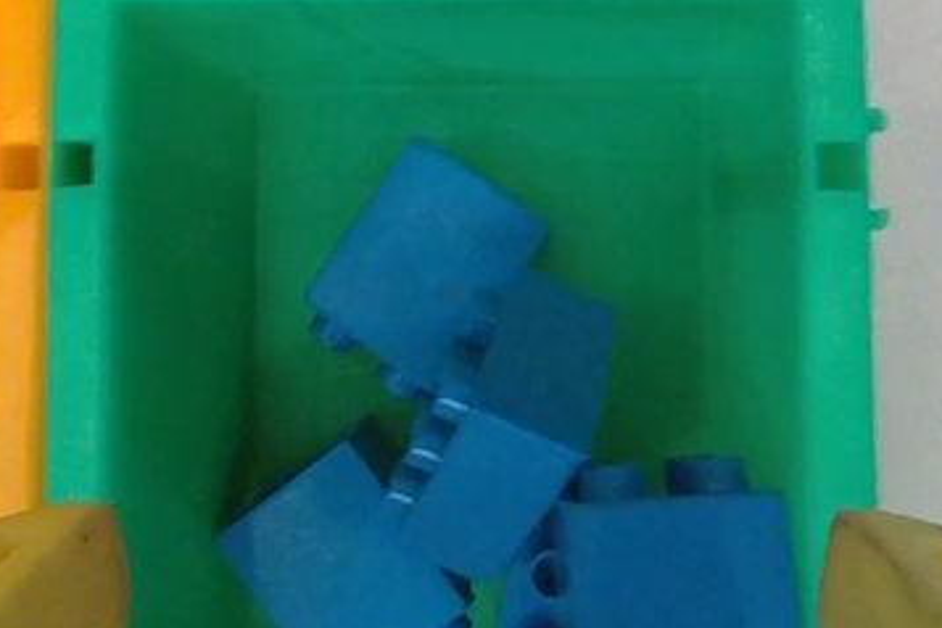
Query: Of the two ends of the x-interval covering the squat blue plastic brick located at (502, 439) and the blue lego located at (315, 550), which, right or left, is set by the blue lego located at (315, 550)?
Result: Left.
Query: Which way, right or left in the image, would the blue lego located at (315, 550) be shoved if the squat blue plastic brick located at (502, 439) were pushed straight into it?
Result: Left.
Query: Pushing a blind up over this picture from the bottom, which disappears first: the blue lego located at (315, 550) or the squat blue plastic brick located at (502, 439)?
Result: The blue lego.
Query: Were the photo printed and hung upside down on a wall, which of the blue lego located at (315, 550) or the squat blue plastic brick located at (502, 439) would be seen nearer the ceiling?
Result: The blue lego.
